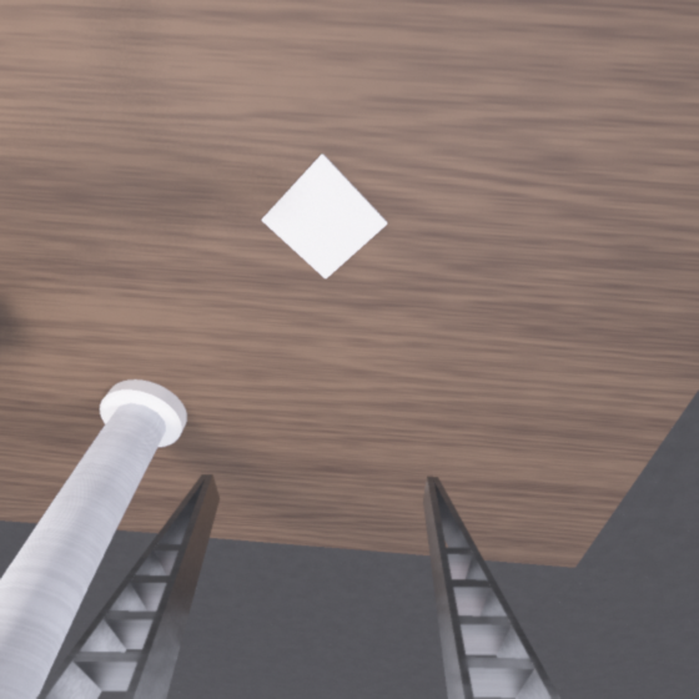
- Say the depth of the tile at (325, 217). Use a full sentence.
- The distance from the camera to the tile at (325, 217) is 0.355 m.
- I wonder if the surface at (392, 312) is further away from the camera than the surface at (541, 634).
- No.
- Tell me which of the surface at (320, 180) and the surface at (335, 23) sits nearer to the lens. Use a full sentence.
- Between the surface at (335, 23) and the surface at (320, 180), the nearer to the camera turns out to be the surface at (335, 23).
- Can you see whether the surface at (698, 432) or the surface at (255, 94) is farther from the camera? Use a full sentence.
- Of the pair the surface at (698, 432) and the surface at (255, 94), the one farther out is the surface at (698, 432).
- Please report the distance between the lens and the surface at (675, 220). Use a full sentence.
- The range from the camera to the surface at (675, 220) is 0.344 m.
- Any idea how far the surface at (320, 180) is from the tile at (325, 217)? Use a full sentence.
- Measured point to point, the surface at (320, 180) and the tile at (325, 217) are 0.029 m apart.
- Determine the distance from the surface at (541, 634) to the surface at (675, 220). Use a full sentence.
- The estimated distance from the surface at (675, 220) to the surface at (541, 634) is 2.643 m.
